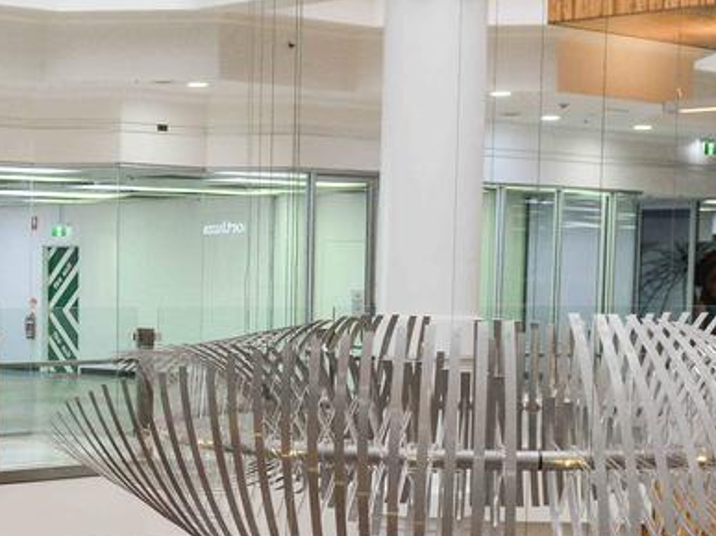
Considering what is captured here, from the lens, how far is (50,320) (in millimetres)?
13214

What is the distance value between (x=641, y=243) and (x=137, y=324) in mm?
3995

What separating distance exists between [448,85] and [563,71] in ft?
5.22

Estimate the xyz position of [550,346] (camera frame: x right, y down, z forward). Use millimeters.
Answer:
(538, 231, 4801)

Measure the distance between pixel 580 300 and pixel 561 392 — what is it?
5425mm

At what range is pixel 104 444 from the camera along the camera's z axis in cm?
532

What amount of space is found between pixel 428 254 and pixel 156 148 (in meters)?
5.13

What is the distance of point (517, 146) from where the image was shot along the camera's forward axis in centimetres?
962

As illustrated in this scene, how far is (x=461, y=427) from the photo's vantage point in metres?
4.70

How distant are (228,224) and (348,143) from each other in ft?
12.4

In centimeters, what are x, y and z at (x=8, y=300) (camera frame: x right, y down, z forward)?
(-294, 26, 1341)

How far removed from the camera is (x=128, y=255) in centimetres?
1353

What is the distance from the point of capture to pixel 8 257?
43.9 feet

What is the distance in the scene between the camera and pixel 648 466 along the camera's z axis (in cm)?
488

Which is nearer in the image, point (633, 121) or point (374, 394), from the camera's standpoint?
point (374, 394)

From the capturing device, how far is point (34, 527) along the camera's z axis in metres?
9.99

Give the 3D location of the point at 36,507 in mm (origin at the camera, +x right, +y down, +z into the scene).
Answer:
(-2023, 1515, 9990)

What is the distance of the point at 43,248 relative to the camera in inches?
531

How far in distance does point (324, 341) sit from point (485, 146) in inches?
188
